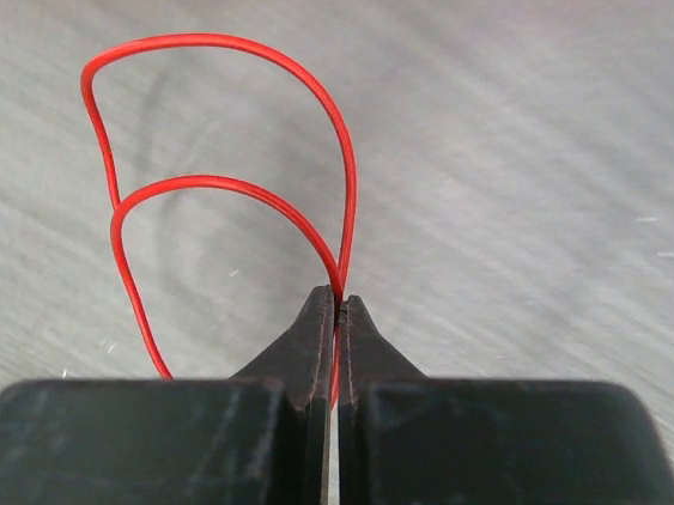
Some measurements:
measured depth of the spot at (193,350) - 20.7 cm
the spot at (431,49) / the spot at (67,256) distance - 17.9 cm
the spot at (67,256) depth estimate - 19.7 cm
camera range to the spot at (356,275) - 21.1 cm
est. distance the spot at (356,275) to the spot at (432,194) - 5.0 cm
sensor-to-spot at (432,194) distance - 21.1 cm
estimated depth of the spot at (431,49) - 20.3 cm
